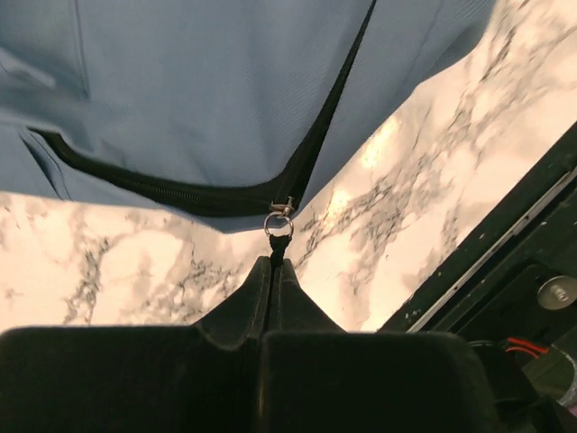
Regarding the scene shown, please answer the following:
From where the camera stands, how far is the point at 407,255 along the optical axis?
265mm

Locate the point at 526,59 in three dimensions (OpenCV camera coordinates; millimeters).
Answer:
(140, -96, 208)

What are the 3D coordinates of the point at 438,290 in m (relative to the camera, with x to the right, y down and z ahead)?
(0.116, 0.054, 0.276)

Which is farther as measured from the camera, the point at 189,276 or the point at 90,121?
the point at 189,276

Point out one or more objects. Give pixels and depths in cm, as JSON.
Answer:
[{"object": "bag", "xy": [206, 90], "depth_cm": 22.5}]

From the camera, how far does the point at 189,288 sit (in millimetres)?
286

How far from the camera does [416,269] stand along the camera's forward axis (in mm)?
270

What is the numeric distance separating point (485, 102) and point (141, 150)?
228 mm

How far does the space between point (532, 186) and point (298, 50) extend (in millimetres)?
182

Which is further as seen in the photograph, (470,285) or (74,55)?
(470,285)

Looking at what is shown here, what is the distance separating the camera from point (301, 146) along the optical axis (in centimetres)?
23.4

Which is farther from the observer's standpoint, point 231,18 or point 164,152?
point 164,152

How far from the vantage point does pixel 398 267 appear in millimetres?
270

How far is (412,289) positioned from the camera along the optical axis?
10.91 inches

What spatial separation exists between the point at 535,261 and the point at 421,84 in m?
0.16

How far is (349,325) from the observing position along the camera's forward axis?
0.964 feet

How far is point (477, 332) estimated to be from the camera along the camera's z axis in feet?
0.94

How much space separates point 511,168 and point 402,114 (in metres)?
0.09
